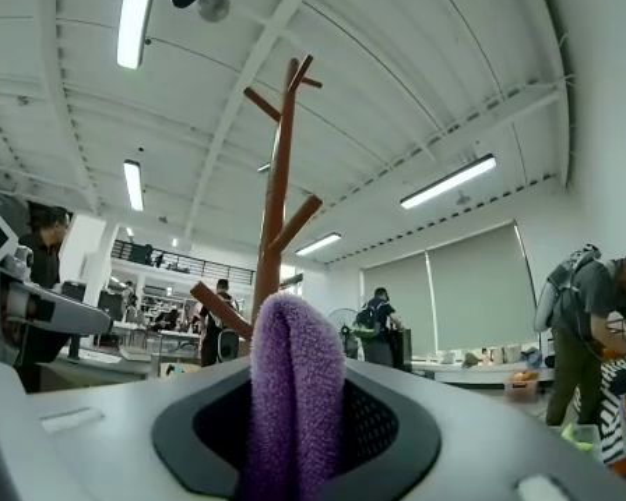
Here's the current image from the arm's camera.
Give the pixel coordinates of the coat rack.
Answer: (x=275, y=212)
Camera-to-pixel (x=486, y=275) range?
Answer: 2.87 metres
Give a pixel on the purple cloth, and its distance along the optical axis in meters.
Answer: (x=295, y=352), 0.08 metres
